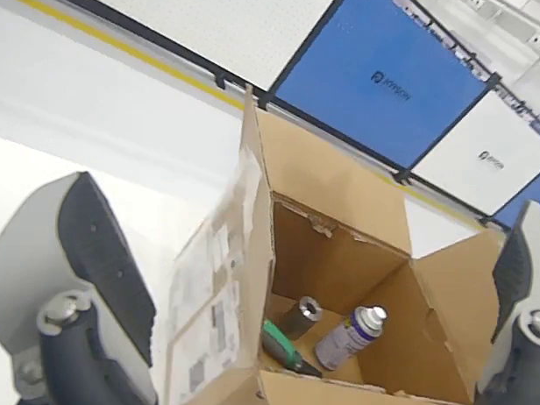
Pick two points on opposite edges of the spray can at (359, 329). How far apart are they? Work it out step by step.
Physical size: about 10.8 cm
Edges: (321, 364), (383, 308)
Apparent size = sqrt((383 - 321)^2 + (364 - 308)^2) = 84 px
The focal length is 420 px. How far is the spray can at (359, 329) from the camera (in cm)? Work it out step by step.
Distance from the camera = focal length * physical size / apparent size = 420 * 10.8 / 84 = 54.0 cm
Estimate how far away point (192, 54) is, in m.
2.52
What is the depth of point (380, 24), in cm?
269.2
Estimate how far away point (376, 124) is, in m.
3.21
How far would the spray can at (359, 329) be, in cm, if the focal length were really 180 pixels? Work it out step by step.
Distance from the camera = focal length * physical size / apparent size = 180 * 10.8 / 84 = 23.1 cm
